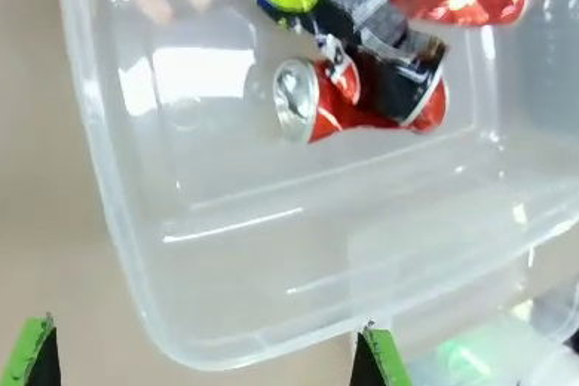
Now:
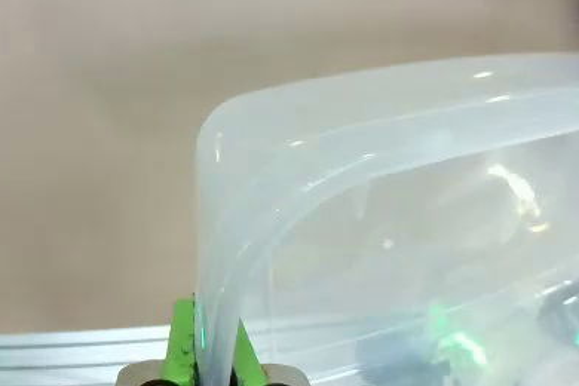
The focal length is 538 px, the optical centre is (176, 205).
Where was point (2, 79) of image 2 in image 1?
[78, 298]
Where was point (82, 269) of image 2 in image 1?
out of view
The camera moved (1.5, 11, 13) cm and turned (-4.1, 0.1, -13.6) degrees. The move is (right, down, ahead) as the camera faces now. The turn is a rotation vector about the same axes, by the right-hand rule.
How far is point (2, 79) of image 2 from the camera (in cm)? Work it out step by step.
Match in image 1: (78, 298)
Lens distortion: too large to triangulate
Estimated depth ≈ 33.9 cm
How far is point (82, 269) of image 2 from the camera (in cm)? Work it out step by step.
Match in image 1: out of view, so can't triangulate
Estimated depth ≈ 39.8 cm
